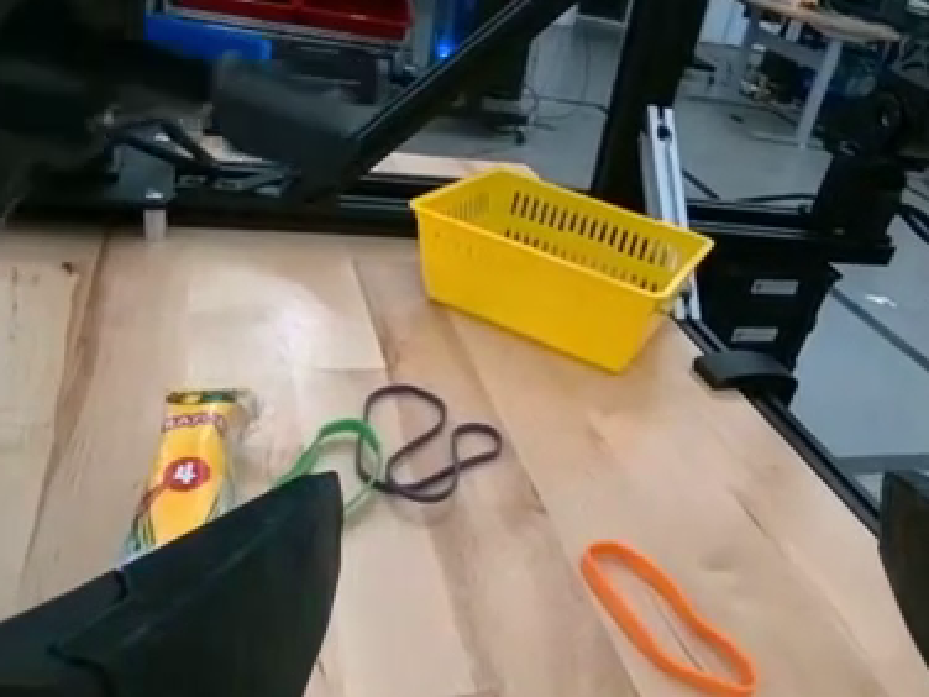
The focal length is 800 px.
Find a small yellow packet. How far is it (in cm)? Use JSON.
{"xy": [189, 493], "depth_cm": 25.9}
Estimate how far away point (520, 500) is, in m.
0.33
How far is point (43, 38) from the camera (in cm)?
17.8
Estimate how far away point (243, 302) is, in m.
0.42
